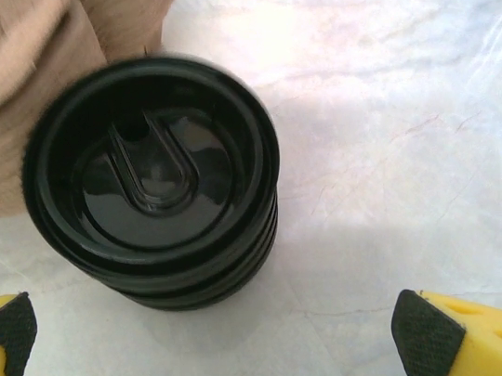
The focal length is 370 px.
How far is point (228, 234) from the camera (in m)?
0.12
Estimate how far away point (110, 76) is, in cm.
14.4
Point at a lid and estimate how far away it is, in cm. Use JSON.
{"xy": [151, 163], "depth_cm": 14.7}
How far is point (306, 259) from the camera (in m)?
0.17
